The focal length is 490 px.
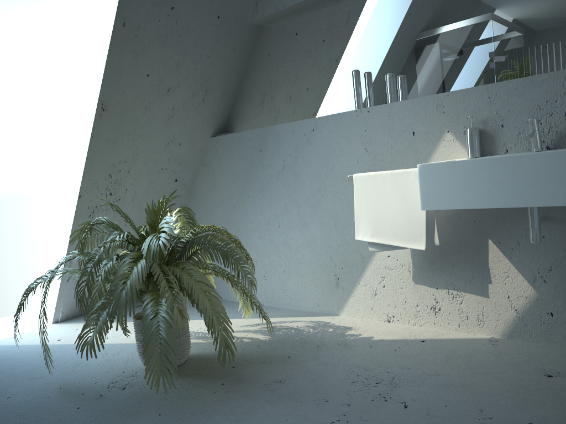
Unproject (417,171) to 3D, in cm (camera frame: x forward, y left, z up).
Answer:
(235, -65, 20)

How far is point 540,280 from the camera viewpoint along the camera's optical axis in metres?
2.25

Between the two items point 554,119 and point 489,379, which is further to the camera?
point 554,119

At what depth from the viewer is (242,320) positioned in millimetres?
3161

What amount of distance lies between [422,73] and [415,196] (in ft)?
2.32

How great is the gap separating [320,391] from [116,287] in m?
0.97

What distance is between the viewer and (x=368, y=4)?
9.04ft

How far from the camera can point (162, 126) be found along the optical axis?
321 cm

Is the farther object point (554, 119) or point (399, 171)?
point (399, 171)

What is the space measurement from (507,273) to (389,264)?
624 millimetres

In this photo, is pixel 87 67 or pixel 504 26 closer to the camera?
pixel 504 26

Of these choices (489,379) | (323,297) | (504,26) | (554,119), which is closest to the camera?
(489,379)

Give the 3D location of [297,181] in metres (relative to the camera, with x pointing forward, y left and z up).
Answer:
(3.11, -0.09, 0.19)

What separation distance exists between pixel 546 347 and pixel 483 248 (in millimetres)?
521

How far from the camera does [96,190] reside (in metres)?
3.14

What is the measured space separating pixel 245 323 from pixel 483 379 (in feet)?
4.97

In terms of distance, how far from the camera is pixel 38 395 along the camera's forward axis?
7.62 ft

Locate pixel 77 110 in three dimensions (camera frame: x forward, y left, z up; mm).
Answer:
(2932, 1232, 607)

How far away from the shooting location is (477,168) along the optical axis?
77.9 inches

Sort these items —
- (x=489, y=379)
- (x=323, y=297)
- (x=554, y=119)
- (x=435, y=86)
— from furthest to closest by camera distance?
1. (x=323, y=297)
2. (x=435, y=86)
3. (x=554, y=119)
4. (x=489, y=379)

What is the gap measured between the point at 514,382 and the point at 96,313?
1.78 meters

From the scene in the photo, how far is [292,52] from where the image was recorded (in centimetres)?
314

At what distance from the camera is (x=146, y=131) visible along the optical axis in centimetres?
314
